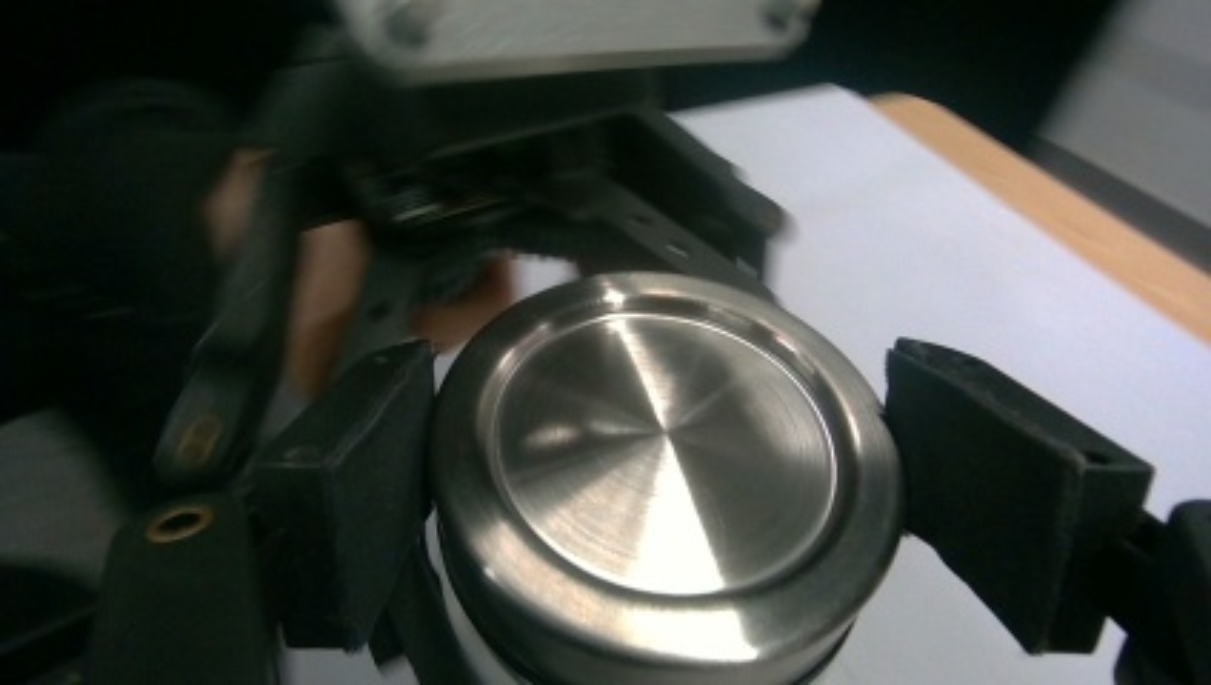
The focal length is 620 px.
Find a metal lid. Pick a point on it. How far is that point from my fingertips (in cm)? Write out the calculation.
Where the fingertips would meet: pixel (653, 378), depth ≈ 11.2 cm
Metal lid: pixel (666, 466), depth ≈ 8.1 cm
Ahead = object depth - fingertip depth = 8.1 - 11.2 = -3.1 cm
Right of the fingertips ≈ -0.1 cm
Down from the fingertips ≈ 1.0 cm
Total distance = √(ahead² + right² + down²) = √((-3.1)² + (-0.1)² + 1.0²) = 3.3 cm
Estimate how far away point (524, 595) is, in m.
0.069
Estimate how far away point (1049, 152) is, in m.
1.856
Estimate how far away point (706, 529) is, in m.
0.076
